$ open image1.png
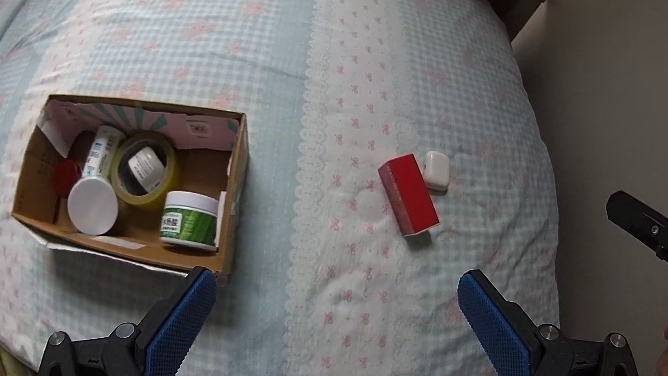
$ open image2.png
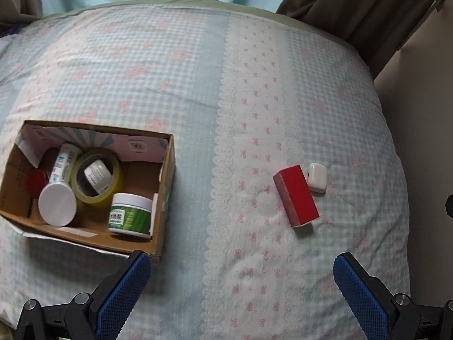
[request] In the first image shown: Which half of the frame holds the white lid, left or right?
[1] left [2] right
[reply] [1]
